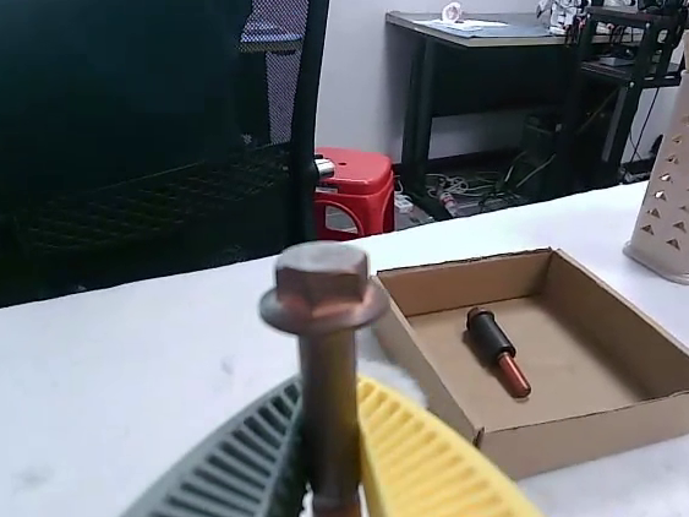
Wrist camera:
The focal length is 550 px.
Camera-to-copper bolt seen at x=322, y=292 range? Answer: About 9.2 cm
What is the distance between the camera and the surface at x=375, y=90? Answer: About 232.1 cm
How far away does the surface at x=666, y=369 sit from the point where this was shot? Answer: About 32.6 cm
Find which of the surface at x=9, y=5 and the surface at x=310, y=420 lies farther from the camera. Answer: The surface at x=9, y=5
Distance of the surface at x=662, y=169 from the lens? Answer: About 45.6 cm
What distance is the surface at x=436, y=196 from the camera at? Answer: About 231.8 cm
